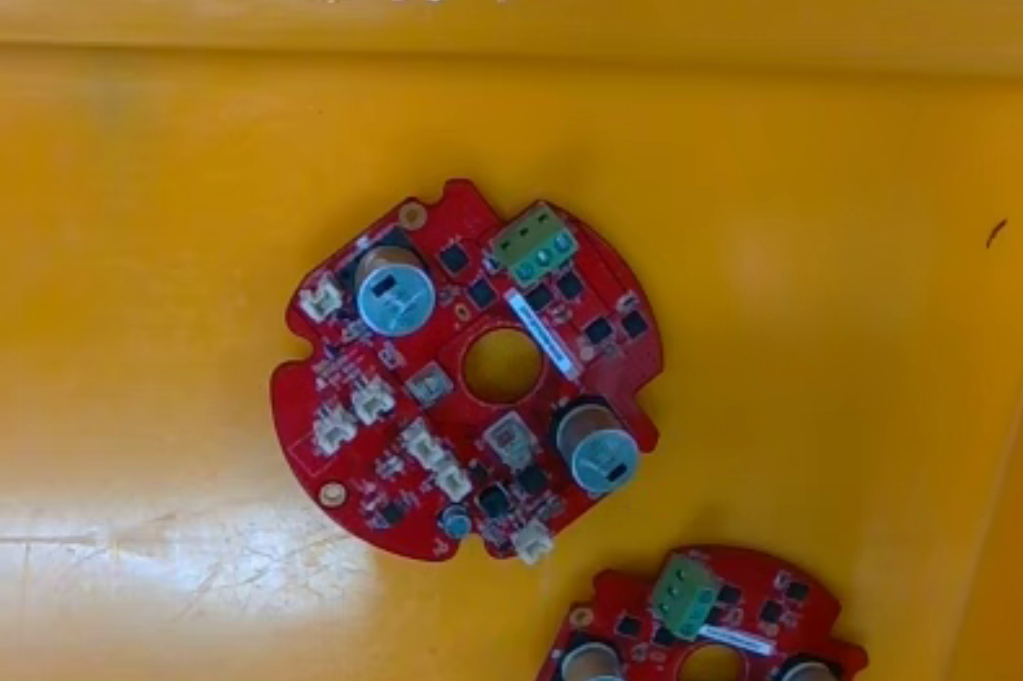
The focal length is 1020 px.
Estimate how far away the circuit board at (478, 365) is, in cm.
24.0
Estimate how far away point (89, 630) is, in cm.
26.7
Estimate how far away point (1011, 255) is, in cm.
24.4
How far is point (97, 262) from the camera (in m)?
0.23
